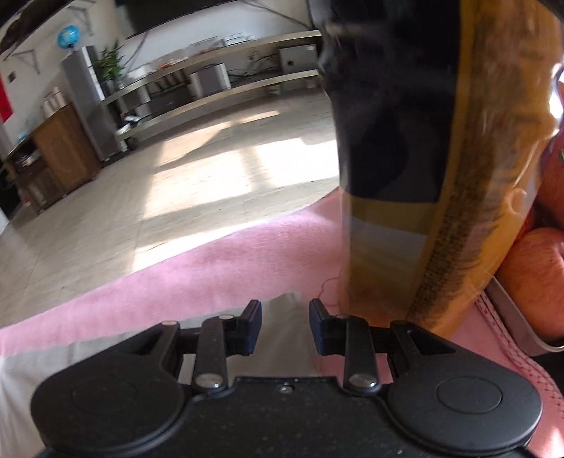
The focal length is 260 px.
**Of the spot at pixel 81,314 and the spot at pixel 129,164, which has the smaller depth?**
spot at pixel 81,314

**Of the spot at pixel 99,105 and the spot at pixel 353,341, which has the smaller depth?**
spot at pixel 353,341

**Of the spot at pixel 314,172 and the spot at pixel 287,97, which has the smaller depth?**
spot at pixel 314,172

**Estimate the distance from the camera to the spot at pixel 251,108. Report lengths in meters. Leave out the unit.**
1.69

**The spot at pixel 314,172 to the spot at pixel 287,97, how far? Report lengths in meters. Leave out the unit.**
1.11

